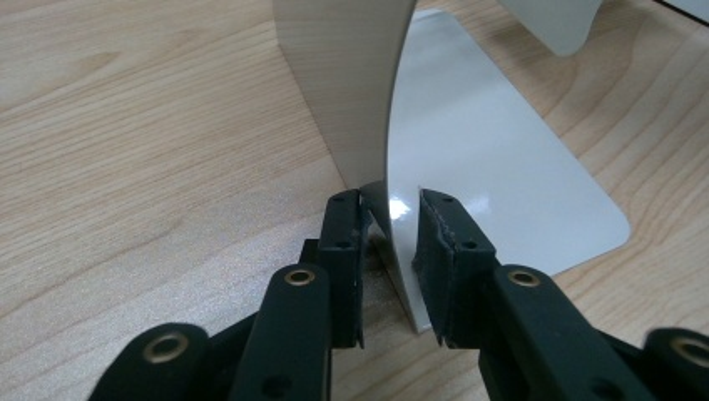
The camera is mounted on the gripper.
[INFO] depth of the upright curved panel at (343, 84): 94 mm
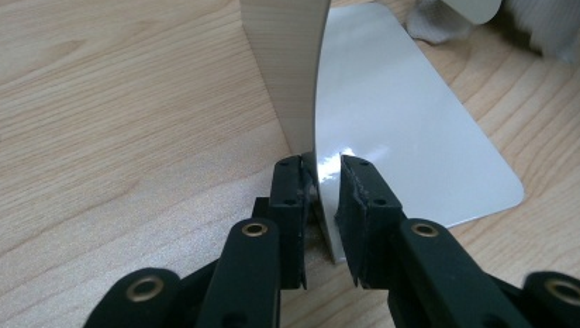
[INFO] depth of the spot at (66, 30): 159 mm
